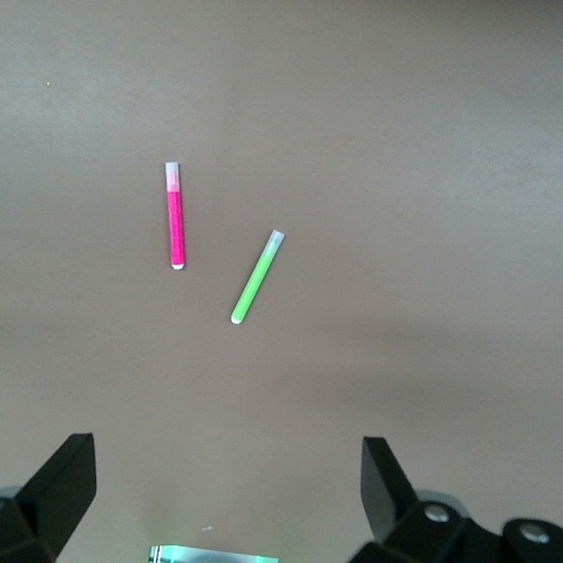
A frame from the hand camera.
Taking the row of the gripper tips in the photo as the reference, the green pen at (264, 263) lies above it.
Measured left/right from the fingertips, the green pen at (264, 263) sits 16mm right.
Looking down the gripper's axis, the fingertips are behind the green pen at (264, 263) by 430mm.
